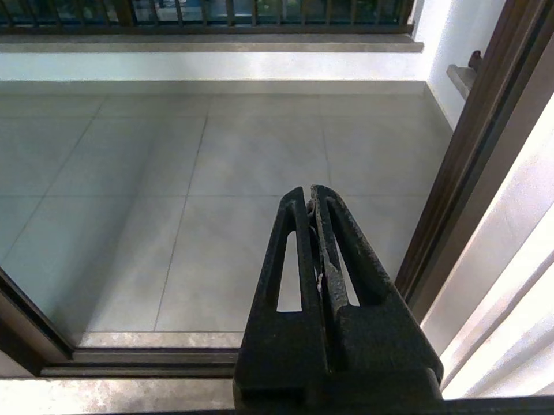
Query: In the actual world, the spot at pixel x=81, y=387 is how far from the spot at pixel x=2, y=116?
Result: My estimate is 162 cm.
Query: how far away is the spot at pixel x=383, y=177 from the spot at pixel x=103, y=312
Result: Close to 119 cm.
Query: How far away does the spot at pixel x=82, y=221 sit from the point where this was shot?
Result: Maybe 144 cm.
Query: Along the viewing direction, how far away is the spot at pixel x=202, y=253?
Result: 133 cm, roughly.
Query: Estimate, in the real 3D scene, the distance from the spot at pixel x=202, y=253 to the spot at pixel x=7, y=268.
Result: Looks like 68 cm.
